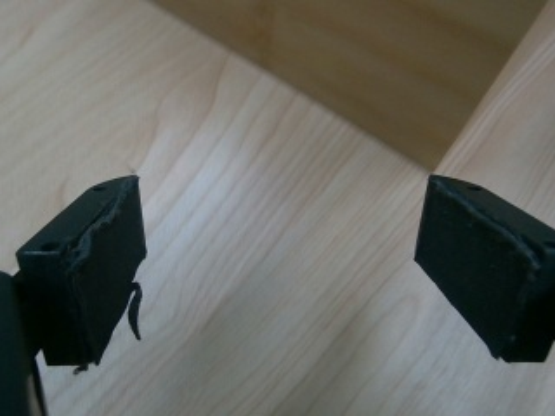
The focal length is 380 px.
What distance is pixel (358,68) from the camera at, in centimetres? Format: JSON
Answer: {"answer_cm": 14}
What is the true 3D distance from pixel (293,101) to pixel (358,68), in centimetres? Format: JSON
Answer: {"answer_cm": 4}
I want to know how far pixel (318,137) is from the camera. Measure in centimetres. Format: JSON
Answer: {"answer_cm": 16}
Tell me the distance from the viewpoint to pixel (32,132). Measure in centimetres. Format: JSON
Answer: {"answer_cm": 16}
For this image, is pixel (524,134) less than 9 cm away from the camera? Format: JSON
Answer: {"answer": false}
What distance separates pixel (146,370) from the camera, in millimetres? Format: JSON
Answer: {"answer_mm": 117}
